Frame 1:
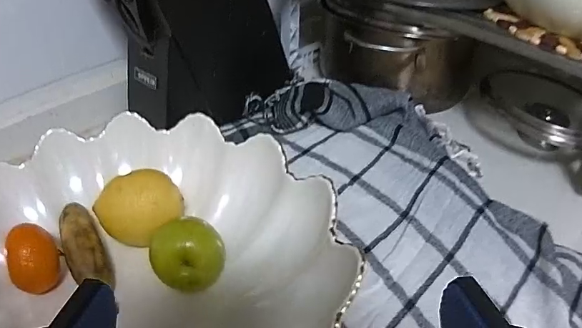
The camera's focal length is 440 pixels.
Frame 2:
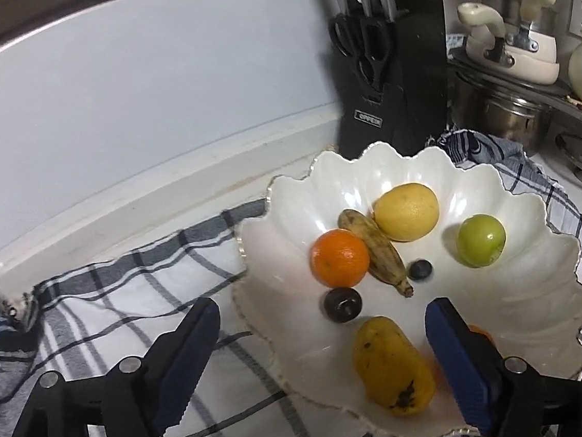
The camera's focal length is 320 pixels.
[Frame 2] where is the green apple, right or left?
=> Right
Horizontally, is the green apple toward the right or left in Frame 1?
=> Left
